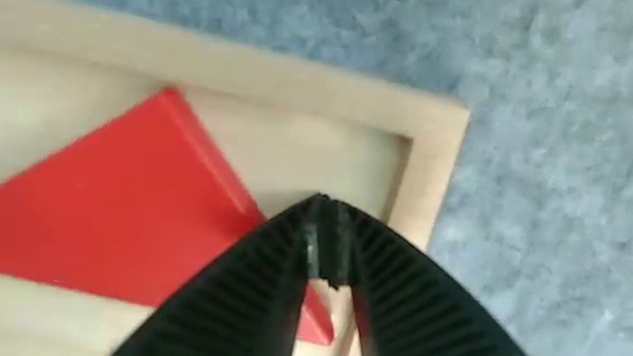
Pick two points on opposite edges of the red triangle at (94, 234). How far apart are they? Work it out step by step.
True size: about 5.5 cm
Endpoints: (21, 277), (225, 160)
Size in the image = sqrt((225 - 21)^2 + (277 - 160)^2) = 235 px
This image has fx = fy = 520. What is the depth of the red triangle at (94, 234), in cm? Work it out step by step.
Distance from the camera = focal length * true size / size in the image = 520 * 5.5 / 235 = 12.2 cm
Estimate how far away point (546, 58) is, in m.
0.111
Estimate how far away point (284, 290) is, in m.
0.093
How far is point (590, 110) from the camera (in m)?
0.114
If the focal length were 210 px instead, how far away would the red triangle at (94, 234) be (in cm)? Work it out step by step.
Distance from the camera = focal length * true size / size in the image = 210 * 5.5 / 235 = 4.9 cm
